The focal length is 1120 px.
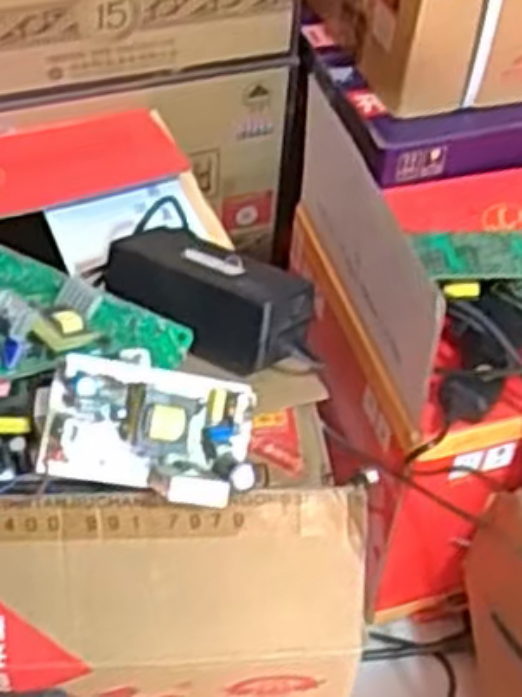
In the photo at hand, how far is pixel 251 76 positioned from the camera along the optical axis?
1.13 metres

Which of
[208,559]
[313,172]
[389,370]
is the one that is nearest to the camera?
[208,559]

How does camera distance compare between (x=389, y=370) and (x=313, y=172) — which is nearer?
(x=389, y=370)

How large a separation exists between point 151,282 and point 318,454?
0.593ft

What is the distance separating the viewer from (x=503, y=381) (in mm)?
847

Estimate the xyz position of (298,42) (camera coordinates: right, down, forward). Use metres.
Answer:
(0.037, -0.308, 1.130)

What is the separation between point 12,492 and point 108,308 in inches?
6.30

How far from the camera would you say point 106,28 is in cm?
103.3

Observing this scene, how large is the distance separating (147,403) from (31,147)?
0.53 metres

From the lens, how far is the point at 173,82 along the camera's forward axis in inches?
43.38

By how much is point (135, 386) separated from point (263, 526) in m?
0.12

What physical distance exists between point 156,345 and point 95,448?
146mm

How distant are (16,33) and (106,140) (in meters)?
0.14

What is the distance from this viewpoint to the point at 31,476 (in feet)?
2.17

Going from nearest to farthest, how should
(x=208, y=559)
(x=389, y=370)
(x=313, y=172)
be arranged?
(x=208, y=559) → (x=389, y=370) → (x=313, y=172)

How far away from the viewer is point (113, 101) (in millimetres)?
1089

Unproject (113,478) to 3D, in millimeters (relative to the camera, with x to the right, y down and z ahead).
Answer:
(-87, 77, 658)

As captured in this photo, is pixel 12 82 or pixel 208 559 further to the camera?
pixel 12 82

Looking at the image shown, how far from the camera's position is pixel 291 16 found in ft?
3.61

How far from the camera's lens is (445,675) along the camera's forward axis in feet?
3.34

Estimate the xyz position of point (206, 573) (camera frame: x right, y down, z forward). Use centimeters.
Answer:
(-3.4, 13.9, 68.9)

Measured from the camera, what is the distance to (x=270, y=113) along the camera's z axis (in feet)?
3.85
